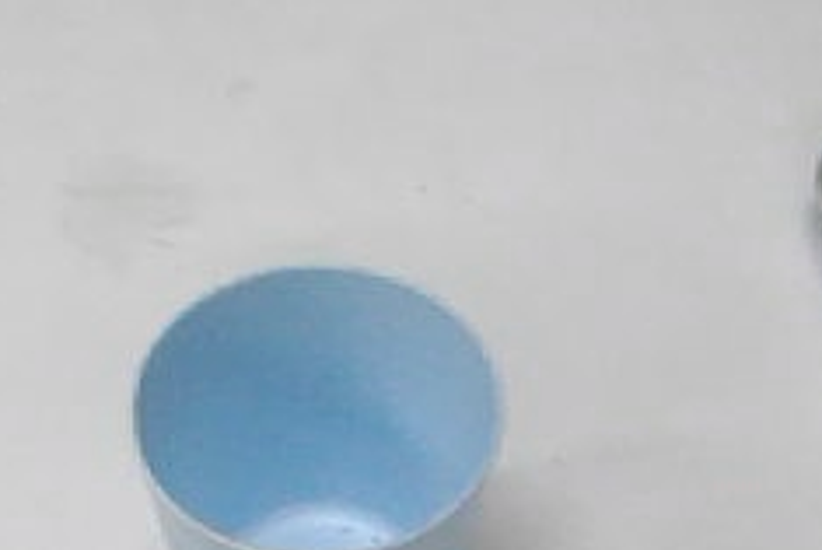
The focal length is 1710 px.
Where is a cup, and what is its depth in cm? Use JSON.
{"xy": [313, 415], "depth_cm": 40.5}
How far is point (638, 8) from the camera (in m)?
0.552
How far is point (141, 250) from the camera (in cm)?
47.9
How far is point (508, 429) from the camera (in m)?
0.447
